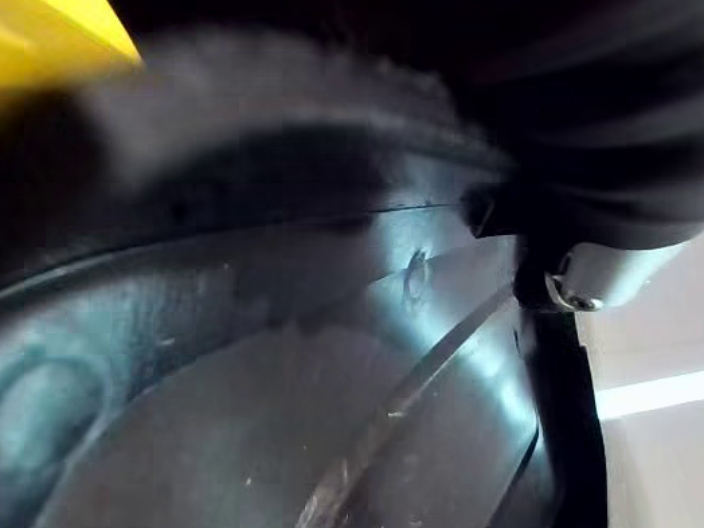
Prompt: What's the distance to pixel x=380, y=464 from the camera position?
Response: Close to 82 mm.

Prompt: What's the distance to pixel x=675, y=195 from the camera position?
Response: Close to 74 mm.

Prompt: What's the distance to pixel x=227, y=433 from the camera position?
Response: Close to 58 mm.

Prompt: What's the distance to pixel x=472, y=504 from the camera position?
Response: Close to 104 mm.

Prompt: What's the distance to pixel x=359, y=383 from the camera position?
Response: Close to 81 mm.

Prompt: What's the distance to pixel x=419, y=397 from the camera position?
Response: Close to 96 mm.

